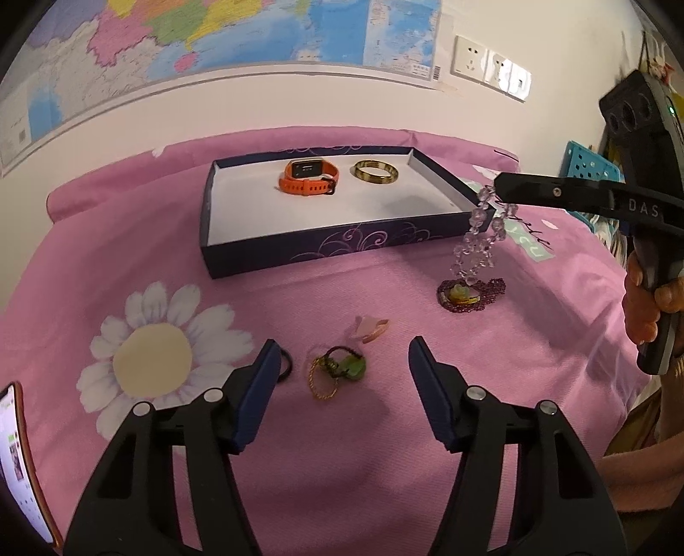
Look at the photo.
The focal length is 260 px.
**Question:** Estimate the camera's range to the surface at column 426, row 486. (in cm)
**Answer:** ~9.9 cm

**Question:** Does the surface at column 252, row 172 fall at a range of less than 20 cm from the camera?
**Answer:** no

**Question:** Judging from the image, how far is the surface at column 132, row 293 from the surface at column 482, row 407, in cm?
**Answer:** ~23.9 cm

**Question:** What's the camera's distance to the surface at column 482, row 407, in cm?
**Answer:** ~6.7 cm

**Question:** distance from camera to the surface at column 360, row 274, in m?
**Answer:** ~0.207 m

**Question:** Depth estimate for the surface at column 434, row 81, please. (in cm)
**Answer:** ~36.8 cm

